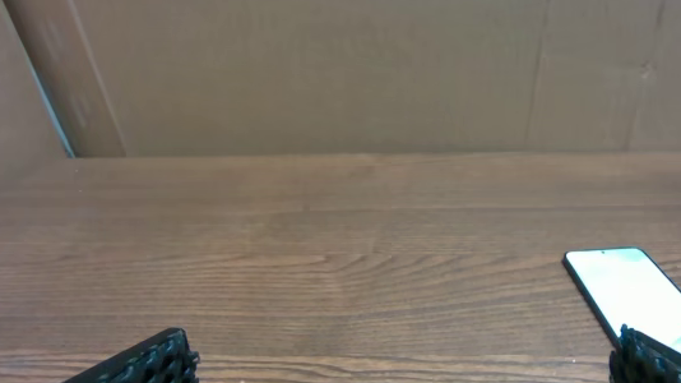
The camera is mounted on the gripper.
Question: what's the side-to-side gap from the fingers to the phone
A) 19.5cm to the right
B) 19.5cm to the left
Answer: A) 19.5cm to the right

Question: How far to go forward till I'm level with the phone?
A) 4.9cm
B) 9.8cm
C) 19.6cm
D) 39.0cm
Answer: C) 19.6cm

